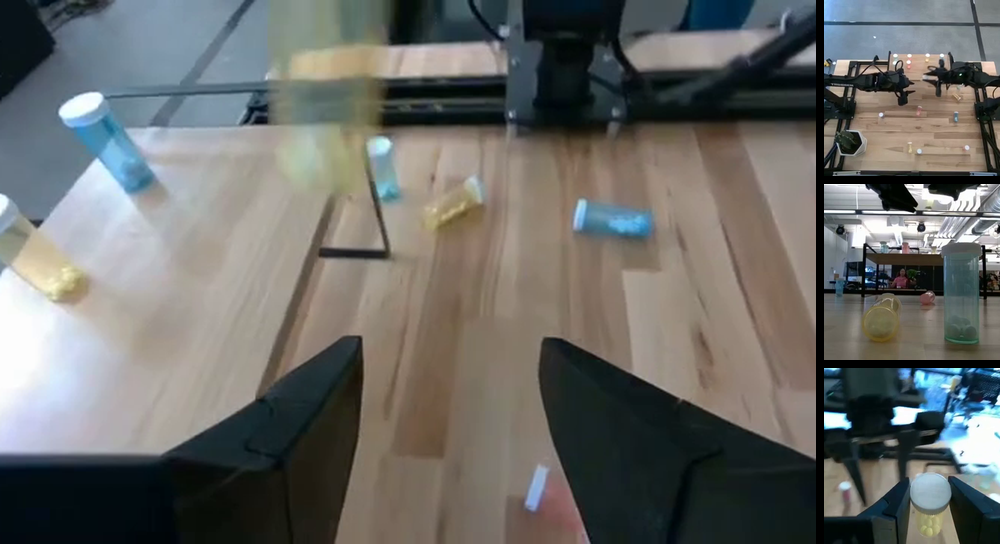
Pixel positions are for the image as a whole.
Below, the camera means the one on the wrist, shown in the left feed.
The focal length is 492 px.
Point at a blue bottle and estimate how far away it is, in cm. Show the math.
Pixel: (103, 138)
Endpoints: (94, 155), (124, 128)
Size in pixels = sqrt((124 - 94)^2 + (155 - 128)^2) = 40 px
True size: about 2.5 cm
Depth = focal length * true size / size in pixels = 492 * 2.5 / 40 = 30.8 cm
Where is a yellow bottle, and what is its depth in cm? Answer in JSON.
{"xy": [12, 243], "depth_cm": 24.6}
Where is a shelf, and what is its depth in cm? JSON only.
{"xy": [172, 304], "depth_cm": 26.2}
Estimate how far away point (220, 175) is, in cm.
32.8
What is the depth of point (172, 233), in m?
0.30
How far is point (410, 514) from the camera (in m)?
0.32
